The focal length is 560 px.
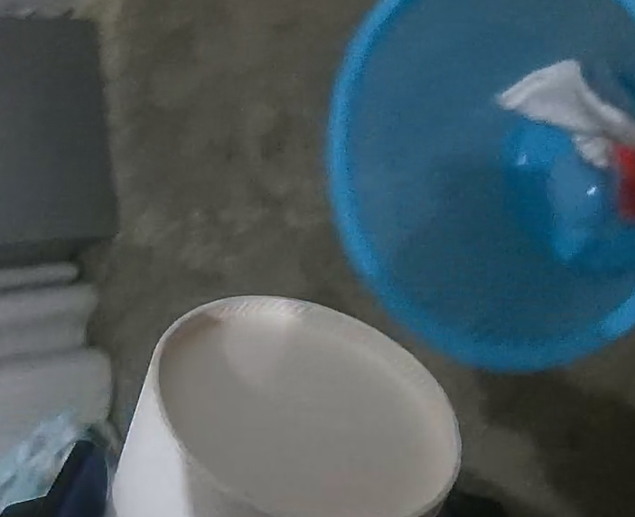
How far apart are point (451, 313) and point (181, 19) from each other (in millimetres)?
796

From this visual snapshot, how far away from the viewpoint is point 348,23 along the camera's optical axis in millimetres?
597

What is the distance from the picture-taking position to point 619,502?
391mm

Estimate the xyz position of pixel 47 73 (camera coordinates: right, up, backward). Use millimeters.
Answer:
(-560, 410, -1052)

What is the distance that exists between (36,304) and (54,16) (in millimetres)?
672

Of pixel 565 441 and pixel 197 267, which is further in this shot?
pixel 197 267

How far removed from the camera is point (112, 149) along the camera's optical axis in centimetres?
113.3

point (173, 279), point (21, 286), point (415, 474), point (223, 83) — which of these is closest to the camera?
point (415, 474)

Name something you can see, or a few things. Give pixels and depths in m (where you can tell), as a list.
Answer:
- grey concrete floor [241, 126]: 0.774 m
- white paper cup [267, 506]

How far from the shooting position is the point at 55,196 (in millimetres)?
1028

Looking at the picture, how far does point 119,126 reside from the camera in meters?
1.120

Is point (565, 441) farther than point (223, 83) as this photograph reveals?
No

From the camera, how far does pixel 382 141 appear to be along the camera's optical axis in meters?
0.304

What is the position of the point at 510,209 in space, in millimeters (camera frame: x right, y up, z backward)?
(130, 35, -359)

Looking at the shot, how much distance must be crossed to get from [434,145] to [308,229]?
1.221 ft

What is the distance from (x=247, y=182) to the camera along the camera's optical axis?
777mm

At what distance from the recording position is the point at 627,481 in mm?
387

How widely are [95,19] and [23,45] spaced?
0.629 feet
